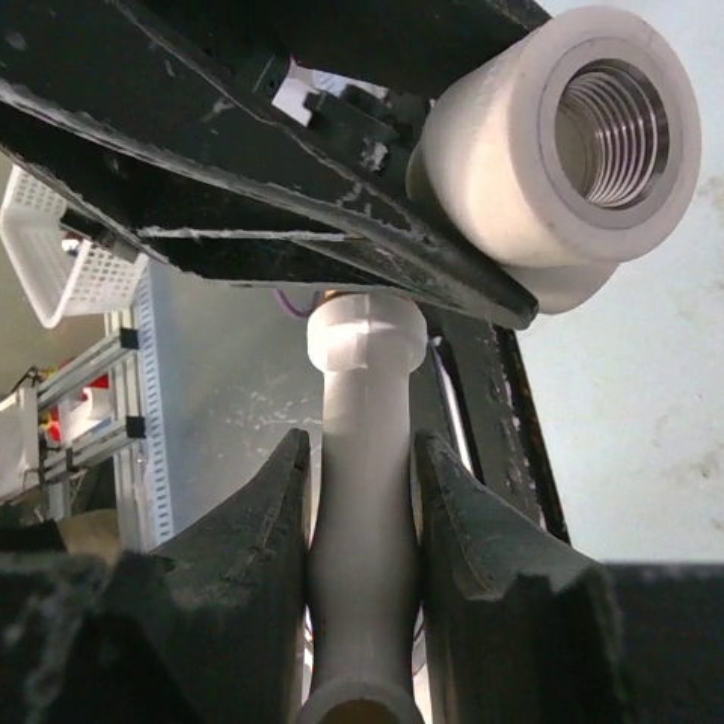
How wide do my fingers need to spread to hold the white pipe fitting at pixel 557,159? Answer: approximately 42 mm
